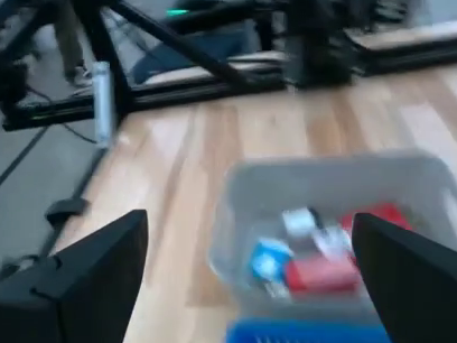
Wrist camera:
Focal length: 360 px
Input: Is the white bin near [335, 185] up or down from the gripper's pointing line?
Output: Down.
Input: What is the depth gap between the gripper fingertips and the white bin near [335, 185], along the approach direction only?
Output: About 0.24 meters.
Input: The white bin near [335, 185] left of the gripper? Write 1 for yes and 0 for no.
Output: 0
